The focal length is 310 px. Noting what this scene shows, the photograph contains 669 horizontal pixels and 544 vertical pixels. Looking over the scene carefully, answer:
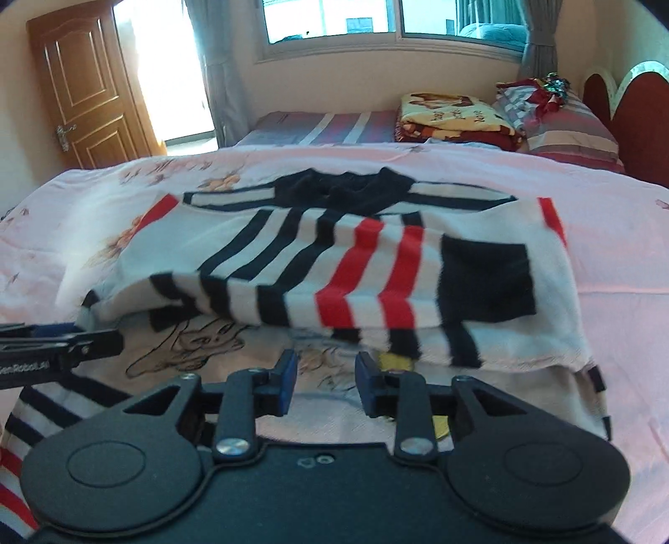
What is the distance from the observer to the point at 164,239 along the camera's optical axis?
0.286m

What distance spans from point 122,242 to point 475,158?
19.24 inches

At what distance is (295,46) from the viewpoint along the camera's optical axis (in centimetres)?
145.6

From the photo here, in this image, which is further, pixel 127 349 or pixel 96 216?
pixel 96 216

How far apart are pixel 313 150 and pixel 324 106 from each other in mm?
1488

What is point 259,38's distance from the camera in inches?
56.58

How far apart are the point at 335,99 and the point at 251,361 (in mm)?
1802

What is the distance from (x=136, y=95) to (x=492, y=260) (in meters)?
2.748

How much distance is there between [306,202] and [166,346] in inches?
7.86

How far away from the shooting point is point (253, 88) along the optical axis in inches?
64.55

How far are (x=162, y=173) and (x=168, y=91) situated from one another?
8.440 feet

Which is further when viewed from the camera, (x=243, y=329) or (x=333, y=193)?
(x=333, y=193)

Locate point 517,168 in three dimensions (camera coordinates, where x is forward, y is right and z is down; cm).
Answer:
(35.1, 26.2, -16.2)

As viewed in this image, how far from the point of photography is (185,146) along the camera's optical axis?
2858 mm

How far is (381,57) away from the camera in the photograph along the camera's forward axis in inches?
53.93

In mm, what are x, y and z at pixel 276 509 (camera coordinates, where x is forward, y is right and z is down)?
(41, -8, 36)

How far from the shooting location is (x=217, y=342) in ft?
0.682

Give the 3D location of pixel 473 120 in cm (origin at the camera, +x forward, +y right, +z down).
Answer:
(99.7, 56.6, -64.4)

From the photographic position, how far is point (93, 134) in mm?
1571

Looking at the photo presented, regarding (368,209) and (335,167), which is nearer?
(368,209)

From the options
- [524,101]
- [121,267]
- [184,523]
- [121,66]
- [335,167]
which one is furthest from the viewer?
[121,66]

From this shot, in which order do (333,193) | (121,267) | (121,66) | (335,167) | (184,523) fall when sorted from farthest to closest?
(121,66)
(335,167)
(333,193)
(121,267)
(184,523)

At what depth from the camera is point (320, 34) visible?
1497 millimetres
